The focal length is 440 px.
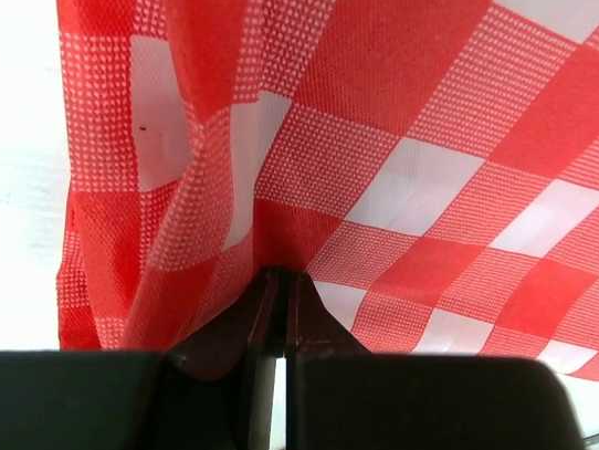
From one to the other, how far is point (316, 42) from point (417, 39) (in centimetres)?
2.5

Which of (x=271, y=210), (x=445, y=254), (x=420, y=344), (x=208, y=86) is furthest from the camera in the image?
(x=420, y=344)

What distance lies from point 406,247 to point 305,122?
0.060 m

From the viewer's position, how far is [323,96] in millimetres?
110

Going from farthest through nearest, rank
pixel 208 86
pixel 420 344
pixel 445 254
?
pixel 420 344, pixel 445 254, pixel 208 86

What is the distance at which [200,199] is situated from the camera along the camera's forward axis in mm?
104

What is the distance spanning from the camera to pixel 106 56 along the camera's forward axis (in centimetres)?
9.0

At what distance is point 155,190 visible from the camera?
0.363 ft

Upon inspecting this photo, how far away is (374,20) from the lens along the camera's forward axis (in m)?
0.101

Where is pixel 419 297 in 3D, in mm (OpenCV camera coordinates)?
(47, 28, 168)

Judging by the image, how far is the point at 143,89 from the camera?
0.316 feet

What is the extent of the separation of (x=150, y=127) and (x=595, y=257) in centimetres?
16.6

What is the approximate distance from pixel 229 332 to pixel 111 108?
5.6cm

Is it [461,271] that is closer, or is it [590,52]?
[590,52]

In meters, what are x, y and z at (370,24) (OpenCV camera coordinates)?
(0.017, -0.046, 0.101)

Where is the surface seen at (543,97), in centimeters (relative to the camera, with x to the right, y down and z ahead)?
(6.8, -3.6, 12.1)

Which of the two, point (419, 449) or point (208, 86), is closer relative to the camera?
point (419, 449)

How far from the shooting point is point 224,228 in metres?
0.113

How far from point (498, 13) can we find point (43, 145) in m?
0.113

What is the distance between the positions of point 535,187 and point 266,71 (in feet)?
0.317

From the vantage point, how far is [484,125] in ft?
0.402

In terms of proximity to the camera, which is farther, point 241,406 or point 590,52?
point 590,52

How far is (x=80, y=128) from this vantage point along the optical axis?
0.318 ft
